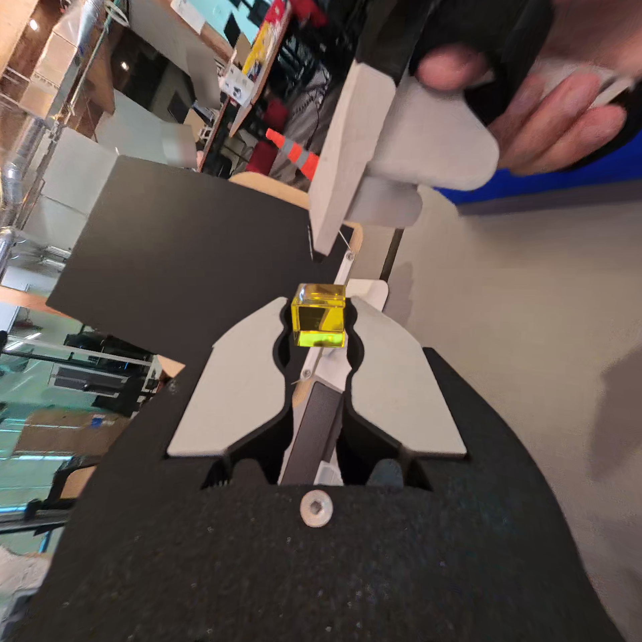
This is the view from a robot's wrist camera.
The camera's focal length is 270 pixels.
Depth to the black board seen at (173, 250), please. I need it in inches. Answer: Roughly 16.6 in.
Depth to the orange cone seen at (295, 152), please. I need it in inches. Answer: Roughly 68.8 in.
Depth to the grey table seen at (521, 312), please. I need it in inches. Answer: Roughly 12.9 in.
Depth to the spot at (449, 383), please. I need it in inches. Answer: Roughly 3.1 in.
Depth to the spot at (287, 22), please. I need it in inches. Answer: Roughly 84.8 in.
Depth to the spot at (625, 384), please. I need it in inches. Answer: Roughly 9.7 in.
